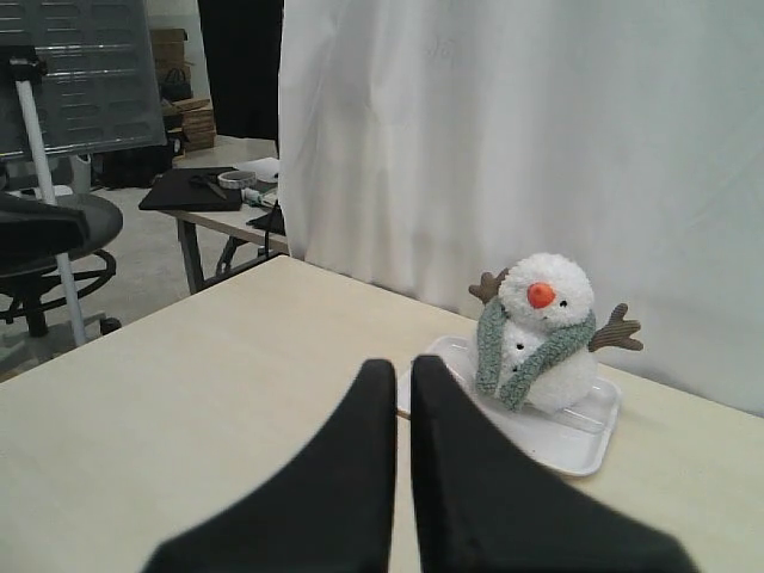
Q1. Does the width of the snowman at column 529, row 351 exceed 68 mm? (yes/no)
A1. yes

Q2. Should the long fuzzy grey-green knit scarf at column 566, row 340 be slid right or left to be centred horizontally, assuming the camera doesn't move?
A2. left

